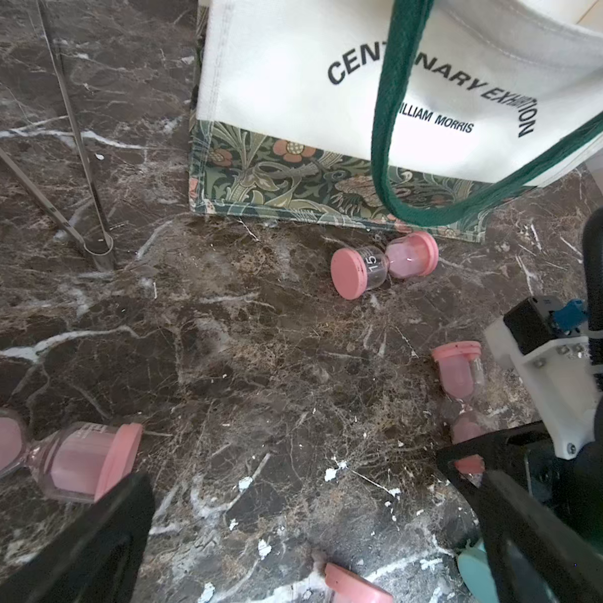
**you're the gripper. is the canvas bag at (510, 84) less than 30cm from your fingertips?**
Yes.

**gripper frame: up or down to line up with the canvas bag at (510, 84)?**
Up.

